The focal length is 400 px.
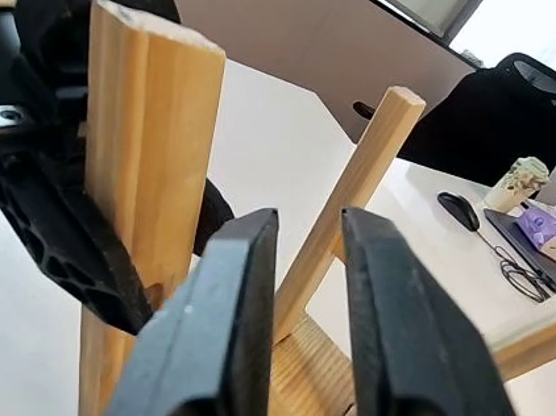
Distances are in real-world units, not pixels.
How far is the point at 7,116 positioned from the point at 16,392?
0.170m

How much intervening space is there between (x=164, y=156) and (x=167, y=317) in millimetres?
76

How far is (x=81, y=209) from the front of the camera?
0.468 feet

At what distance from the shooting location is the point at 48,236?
0.457 ft

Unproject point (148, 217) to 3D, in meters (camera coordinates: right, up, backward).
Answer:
(-0.043, -0.003, -0.141)

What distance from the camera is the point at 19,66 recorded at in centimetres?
16.0

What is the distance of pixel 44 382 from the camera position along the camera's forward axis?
254mm

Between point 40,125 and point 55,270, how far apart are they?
0.054 m

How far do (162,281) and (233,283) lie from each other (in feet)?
0.319

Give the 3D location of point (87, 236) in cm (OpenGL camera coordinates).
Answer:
(-6.2, -0.9, -14.0)

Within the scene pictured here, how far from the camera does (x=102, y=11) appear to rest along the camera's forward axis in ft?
0.370

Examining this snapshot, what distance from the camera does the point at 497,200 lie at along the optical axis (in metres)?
0.940

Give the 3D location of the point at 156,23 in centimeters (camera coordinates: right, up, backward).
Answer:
(-3.5, 5.4, -12.0)

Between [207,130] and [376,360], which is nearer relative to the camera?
[376,360]

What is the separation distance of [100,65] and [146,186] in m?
0.038

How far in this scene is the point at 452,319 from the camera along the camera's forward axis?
61 mm

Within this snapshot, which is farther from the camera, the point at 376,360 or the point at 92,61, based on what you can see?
the point at 92,61

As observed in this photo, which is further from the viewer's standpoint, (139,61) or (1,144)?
(1,144)

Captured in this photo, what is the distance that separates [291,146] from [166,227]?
514 millimetres

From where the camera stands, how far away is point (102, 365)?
0.585 feet

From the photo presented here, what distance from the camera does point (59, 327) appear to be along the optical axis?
0.281 meters

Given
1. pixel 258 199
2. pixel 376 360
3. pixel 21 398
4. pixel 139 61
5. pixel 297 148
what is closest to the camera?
pixel 376 360

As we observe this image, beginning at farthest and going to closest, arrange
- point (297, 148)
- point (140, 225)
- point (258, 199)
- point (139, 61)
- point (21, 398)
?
point (297, 148), point (258, 199), point (21, 398), point (140, 225), point (139, 61)
